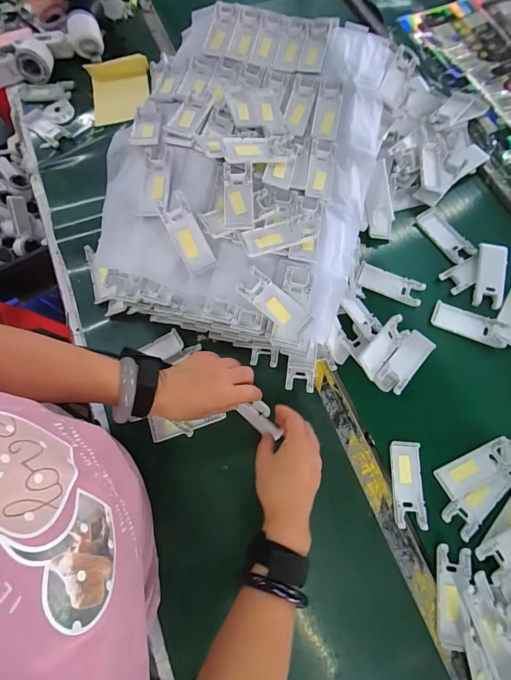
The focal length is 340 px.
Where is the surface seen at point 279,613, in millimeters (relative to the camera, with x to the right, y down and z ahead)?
(21, 242, 299)

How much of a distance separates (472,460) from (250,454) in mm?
299

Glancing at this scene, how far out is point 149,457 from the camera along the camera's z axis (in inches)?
18.50

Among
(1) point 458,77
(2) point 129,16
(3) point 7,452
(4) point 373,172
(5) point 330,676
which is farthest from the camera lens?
(2) point 129,16

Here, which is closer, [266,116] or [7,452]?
[7,452]

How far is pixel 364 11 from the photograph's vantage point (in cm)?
73.8

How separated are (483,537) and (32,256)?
1.22 metres

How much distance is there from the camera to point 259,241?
45.0cm

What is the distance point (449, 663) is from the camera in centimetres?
39.9

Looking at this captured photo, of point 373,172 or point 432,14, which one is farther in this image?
point 432,14

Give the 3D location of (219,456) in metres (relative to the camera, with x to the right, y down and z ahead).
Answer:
(-0.051, 0.163, 0.473)

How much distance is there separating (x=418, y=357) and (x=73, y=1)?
3.284 ft

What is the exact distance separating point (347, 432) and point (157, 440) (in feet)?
0.88

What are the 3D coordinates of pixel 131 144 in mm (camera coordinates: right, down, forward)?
(-177, -280, 484)

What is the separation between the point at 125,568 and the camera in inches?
8.93

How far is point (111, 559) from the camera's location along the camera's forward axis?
211 millimetres

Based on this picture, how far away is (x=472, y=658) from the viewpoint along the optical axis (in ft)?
1.27

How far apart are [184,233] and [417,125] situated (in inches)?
18.89

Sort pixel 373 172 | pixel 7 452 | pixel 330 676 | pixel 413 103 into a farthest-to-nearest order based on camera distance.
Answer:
pixel 413 103 > pixel 373 172 > pixel 330 676 > pixel 7 452

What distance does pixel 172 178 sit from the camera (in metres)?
0.47

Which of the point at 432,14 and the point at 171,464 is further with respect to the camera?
the point at 432,14

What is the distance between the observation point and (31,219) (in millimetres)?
1022

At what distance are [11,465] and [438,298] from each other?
0.57m
